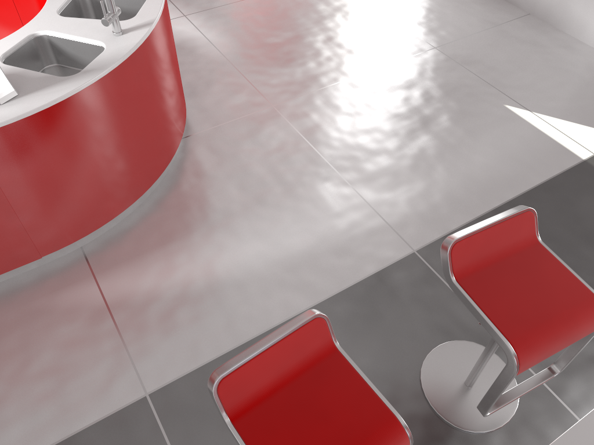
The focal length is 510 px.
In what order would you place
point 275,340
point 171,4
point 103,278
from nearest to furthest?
point 275,340, point 103,278, point 171,4

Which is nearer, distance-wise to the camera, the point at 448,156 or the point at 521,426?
the point at 521,426

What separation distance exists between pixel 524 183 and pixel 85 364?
260 centimetres

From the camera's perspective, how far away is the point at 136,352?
234 centimetres

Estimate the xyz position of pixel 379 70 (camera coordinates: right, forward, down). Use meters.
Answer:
(0.62, 3.89, -1.15)

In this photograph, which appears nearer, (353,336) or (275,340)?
(275,340)

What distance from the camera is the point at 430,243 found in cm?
278

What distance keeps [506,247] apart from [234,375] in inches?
40.9

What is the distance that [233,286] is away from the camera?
2582 mm

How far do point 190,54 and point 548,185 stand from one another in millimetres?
2734

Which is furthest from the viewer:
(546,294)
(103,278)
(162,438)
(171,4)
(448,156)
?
(171,4)

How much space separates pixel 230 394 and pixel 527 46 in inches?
154

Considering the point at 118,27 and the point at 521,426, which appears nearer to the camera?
the point at 521,426

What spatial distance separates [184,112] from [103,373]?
170 centimetres

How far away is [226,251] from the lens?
8.95 ft

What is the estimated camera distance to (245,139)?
3336 mm

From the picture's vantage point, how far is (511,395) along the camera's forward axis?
6.31ft

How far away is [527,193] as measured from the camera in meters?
3.04

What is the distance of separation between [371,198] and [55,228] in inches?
66.6

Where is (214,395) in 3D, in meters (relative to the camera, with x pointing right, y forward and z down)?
(-0.22, 1.37, 0.46)

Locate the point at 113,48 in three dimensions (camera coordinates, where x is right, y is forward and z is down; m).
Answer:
(-0.85, 2.40, -0.81)

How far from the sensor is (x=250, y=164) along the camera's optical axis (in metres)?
3.18

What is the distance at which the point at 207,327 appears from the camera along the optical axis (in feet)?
7.96
